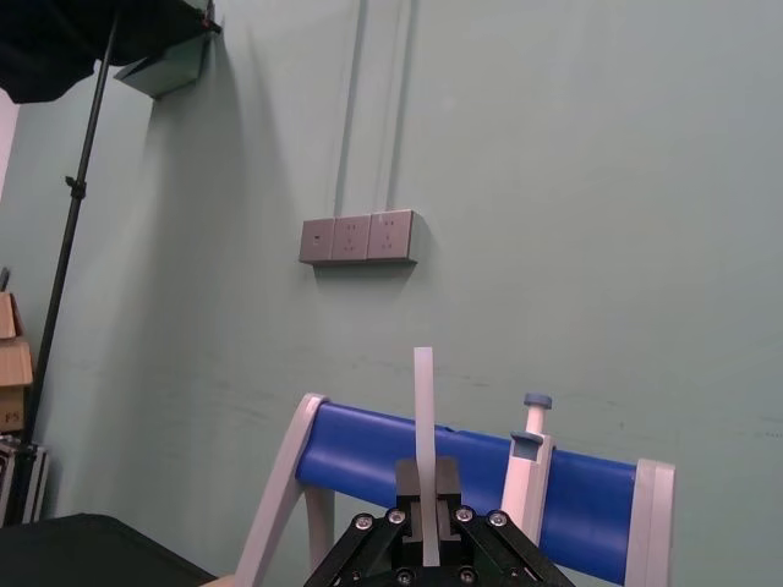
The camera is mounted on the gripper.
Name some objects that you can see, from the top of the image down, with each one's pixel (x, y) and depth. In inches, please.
- pink wall socket: [392, 232], 33.8 in
- pink wall socket: [351, 234], 36.0 in
- pink wall socket: [317, 235], 38.1 in
- cardboard box: [11, 327], 62.7 in
- cardboard box: [15, 355], 62.4 in
- cardboard box: [11, 399], 62.1 in
- blue chair: [611, 521], 11.4 in
- black chair seat: [81, 550], 25.7 in

